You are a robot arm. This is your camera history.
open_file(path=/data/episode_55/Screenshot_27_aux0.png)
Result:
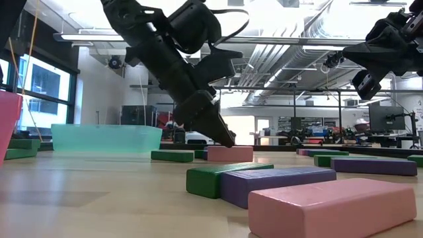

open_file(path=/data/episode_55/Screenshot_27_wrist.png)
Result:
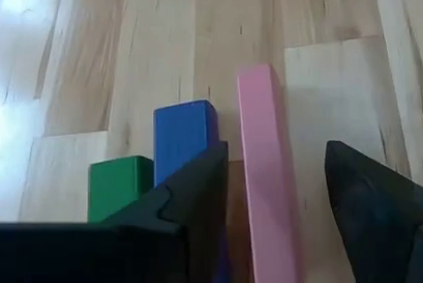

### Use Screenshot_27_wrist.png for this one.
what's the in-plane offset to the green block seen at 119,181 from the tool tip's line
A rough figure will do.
Left by 64 mm; down by 23 mm

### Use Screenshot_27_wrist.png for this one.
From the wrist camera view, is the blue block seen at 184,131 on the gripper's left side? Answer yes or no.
Yes

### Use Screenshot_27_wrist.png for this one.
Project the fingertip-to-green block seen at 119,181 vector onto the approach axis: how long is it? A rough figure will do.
20 mm

